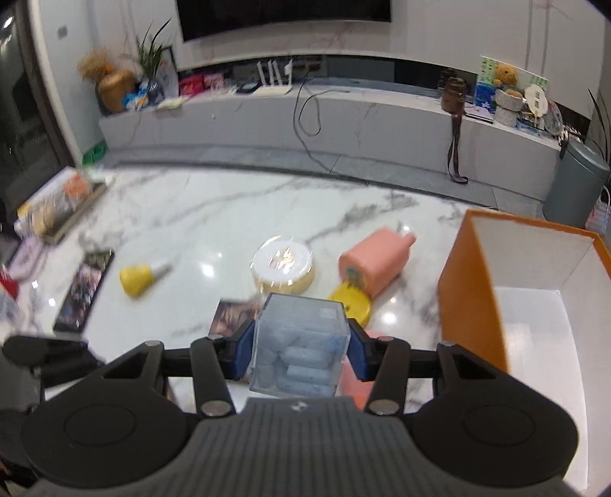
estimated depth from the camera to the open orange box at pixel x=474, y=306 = 20.7 centimetres
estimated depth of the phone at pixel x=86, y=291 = 36.1 centimetres
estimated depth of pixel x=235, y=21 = 113.4 centimetres
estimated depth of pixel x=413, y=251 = 37.1 centimetres
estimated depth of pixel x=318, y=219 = 43.1 centimetres
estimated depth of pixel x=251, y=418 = 4.9 centimetres
